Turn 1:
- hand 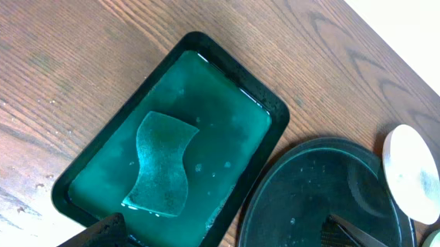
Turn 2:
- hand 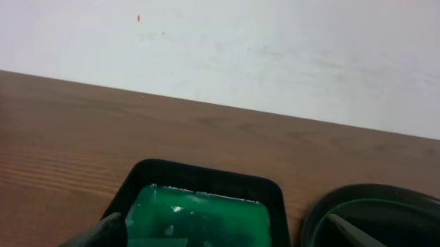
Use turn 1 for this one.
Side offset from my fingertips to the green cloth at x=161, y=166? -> Left by 0.079 metres.
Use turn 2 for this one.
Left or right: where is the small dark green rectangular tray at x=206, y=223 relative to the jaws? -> Left.
